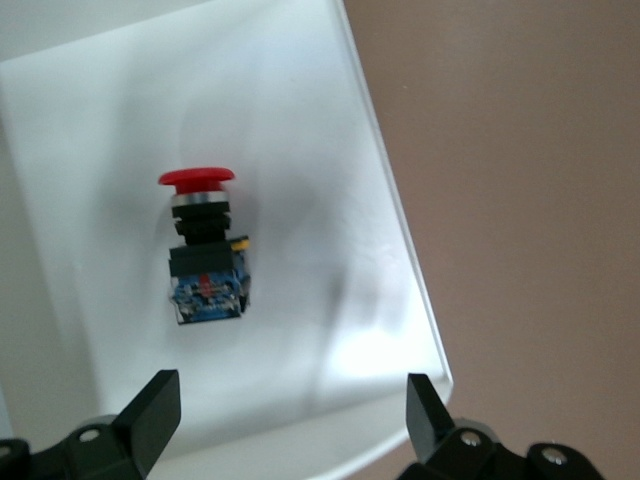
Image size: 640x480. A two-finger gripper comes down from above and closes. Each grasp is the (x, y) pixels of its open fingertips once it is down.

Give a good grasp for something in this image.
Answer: [[164, 250], [268, 240]]

